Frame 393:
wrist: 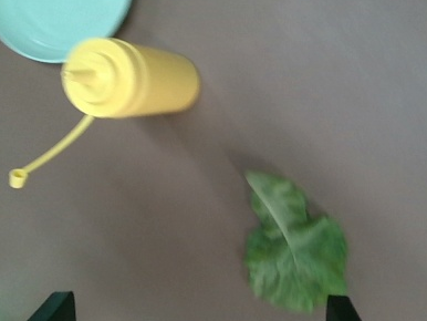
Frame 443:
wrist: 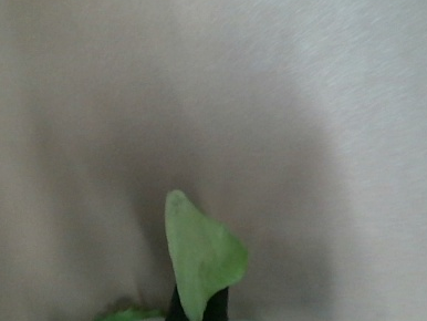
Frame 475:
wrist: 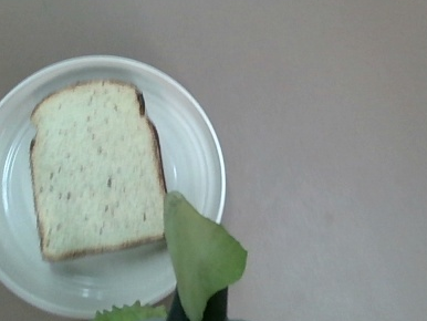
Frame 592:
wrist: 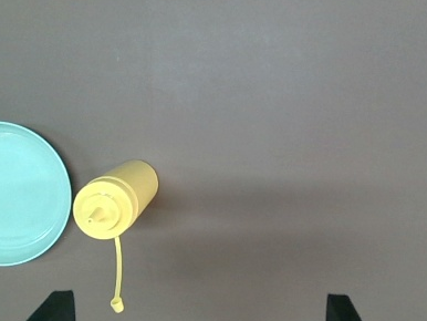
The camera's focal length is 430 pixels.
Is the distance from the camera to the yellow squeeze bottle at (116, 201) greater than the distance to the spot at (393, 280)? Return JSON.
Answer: {"estimate": false}
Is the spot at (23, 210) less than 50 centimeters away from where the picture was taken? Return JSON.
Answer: {"estimate": false}
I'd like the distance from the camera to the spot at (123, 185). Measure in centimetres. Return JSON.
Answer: {"estimate_cm": 44.6}
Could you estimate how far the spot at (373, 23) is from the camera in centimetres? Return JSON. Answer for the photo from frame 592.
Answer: {"estimate_cm": 56.8}
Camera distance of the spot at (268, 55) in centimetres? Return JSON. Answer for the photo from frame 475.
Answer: {"estimate_cm": 36.1}
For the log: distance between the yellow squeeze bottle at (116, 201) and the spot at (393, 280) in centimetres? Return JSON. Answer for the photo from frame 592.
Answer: {"estimate_cm": 41.8}
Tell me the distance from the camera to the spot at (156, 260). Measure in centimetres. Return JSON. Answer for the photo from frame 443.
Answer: {"estimate_cm": 17.2}
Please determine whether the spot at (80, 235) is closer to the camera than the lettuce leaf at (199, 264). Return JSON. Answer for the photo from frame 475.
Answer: {"estimate": false}
